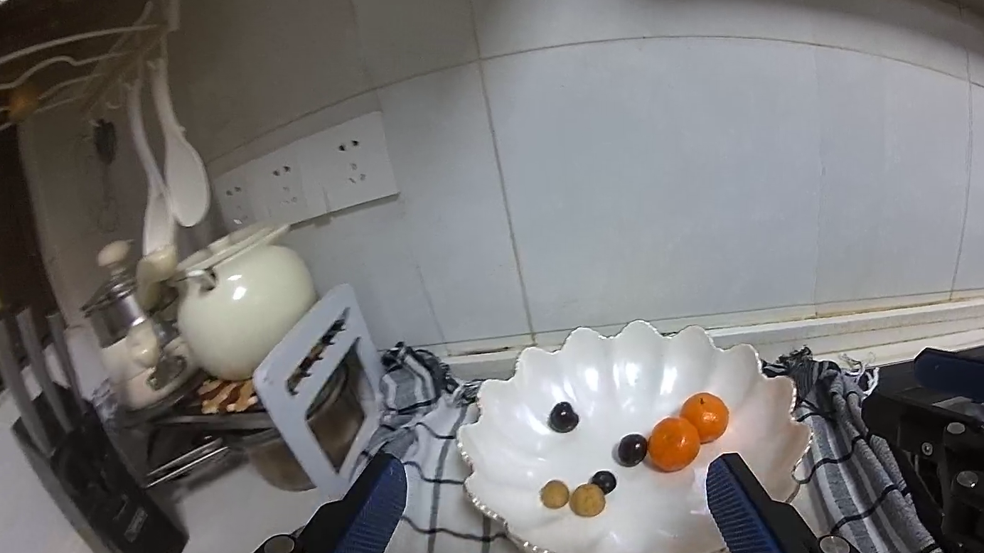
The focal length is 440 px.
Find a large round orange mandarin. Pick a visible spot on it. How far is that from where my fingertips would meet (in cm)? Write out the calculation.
Where the fingertips would meet: at (555, 453), depth ≈ 13.1 cm
Large round orange mandarin: at (673, 442), depth ≈ 34.4 cm
Forward = object depth - fingertip depth = 34.4 - 13.1 = 21.3 cm
Right of the fingertips ≈ 9.7 cm
Down from the fingertips ≈ 4.9 cm
Total distance = sqrt(forward^2 + right^2 + down^2) = sqrt(21.3^2 + 9.7^2 + 4.9^2) = 23.9 cm
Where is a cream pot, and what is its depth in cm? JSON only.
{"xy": [247, 288], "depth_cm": 32.1}
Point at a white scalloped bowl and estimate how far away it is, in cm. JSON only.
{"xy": [633, 378], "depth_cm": 45.0}
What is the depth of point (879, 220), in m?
0.392
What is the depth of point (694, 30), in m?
0.315
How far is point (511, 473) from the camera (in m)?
0.357
